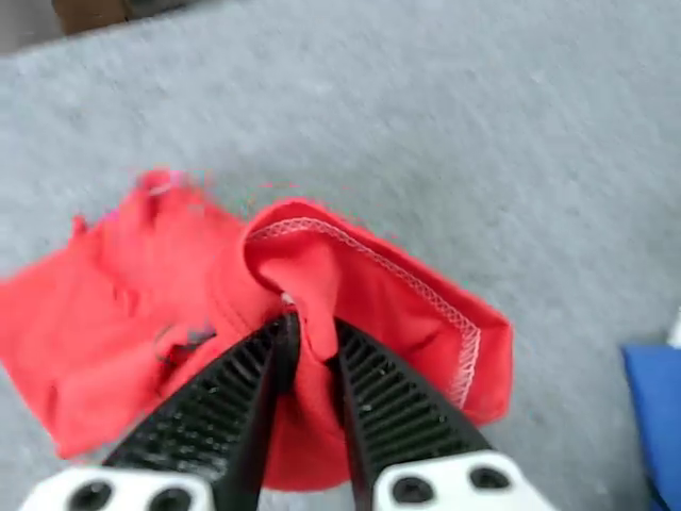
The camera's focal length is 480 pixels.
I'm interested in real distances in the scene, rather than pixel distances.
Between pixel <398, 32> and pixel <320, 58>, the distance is 0.077 meters.
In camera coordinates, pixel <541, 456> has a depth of 0.329 meters.
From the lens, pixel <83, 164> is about 0.387 meters away.
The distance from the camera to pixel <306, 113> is 0.409 meters.
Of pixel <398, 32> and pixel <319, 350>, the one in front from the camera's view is pixel <319, 350>.
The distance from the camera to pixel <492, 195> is 0.391 meters.
